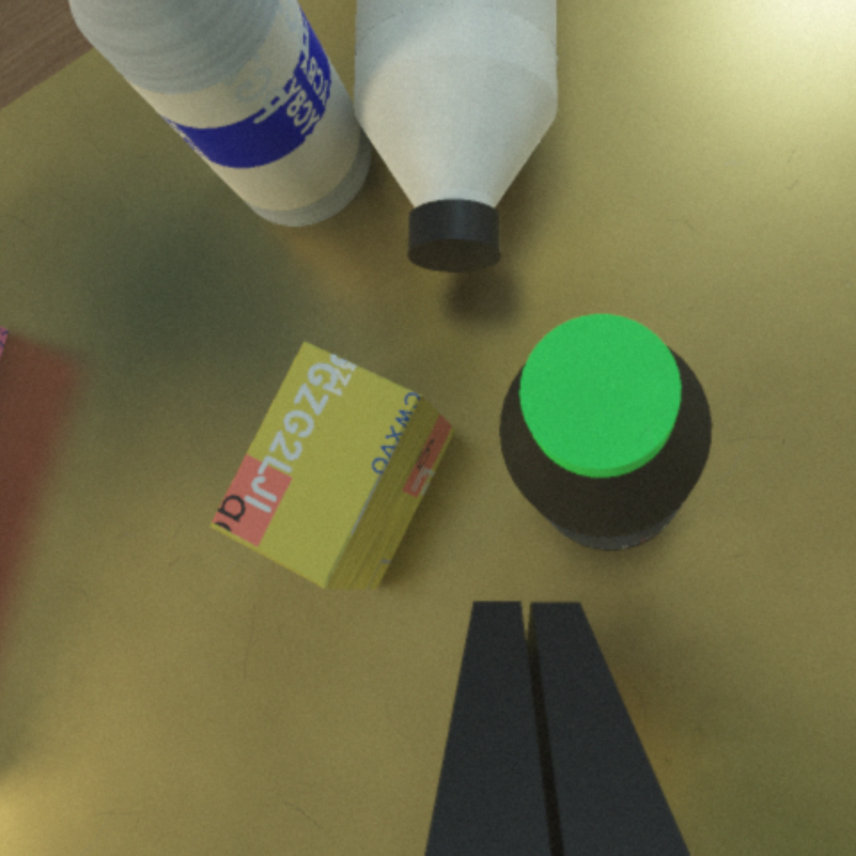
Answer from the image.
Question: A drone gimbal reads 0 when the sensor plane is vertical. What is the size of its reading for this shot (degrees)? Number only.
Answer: 74

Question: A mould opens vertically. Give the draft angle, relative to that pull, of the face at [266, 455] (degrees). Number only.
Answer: 90

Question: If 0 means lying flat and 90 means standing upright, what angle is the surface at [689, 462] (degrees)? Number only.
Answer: 67

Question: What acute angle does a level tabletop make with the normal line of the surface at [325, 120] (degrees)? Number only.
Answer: 0

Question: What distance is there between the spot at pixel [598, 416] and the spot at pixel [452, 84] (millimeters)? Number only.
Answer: 144

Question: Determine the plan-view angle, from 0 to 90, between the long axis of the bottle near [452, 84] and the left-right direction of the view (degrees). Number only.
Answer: 89

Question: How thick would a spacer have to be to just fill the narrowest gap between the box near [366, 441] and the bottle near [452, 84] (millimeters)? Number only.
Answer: 41

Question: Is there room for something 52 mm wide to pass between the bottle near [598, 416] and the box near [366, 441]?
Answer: no

